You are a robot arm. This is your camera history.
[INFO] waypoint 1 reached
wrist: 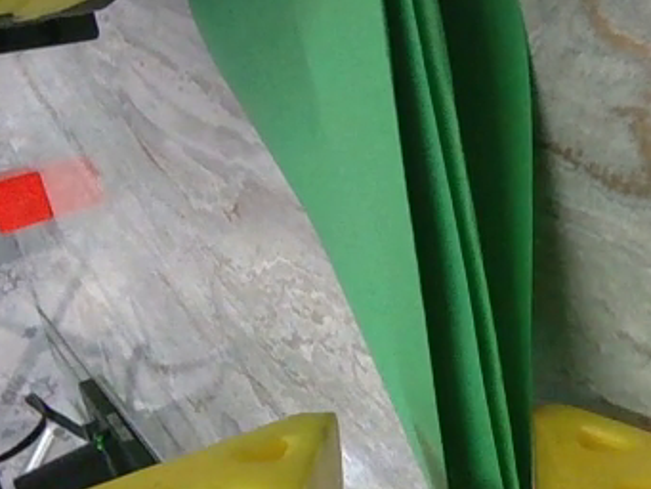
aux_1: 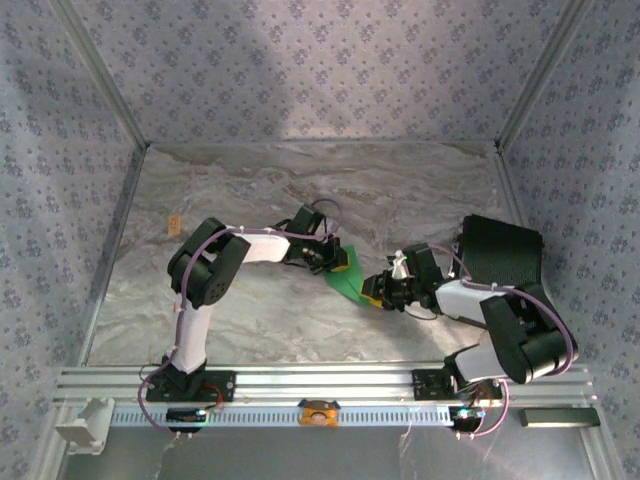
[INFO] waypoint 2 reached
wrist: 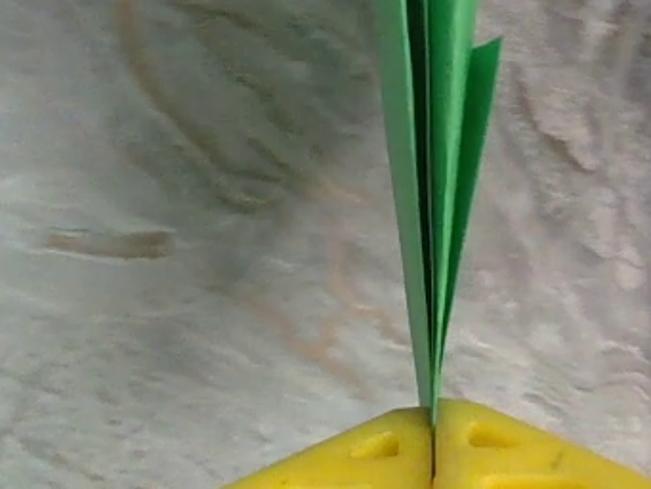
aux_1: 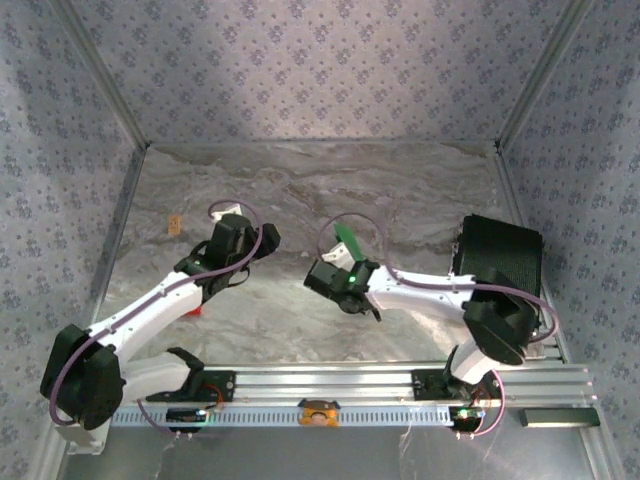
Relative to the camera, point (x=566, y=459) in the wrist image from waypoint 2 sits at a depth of 76 millimetres.
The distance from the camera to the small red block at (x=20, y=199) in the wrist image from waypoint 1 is 457 millimetres.
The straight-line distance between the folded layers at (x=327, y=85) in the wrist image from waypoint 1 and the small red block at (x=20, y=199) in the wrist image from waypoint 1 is 393 millimetres.
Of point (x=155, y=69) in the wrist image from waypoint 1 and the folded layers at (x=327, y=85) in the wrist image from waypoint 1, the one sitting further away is point (x=155, y=69) in the wrist image from waypoint 1.
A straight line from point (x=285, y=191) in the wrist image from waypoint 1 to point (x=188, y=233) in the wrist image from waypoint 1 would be 83 millimetres long.
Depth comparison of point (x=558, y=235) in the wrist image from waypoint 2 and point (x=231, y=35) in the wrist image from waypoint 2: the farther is point (x=558, y=235) in the wrist image from waypoint 2.
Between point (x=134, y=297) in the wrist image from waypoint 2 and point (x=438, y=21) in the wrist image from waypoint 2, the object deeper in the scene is point (x=134, y=297) in the wrist image from waypoint 2.
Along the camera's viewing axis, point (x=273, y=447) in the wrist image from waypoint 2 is 177 millimetres out.
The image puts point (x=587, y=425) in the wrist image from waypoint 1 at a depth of 83 millimetres.
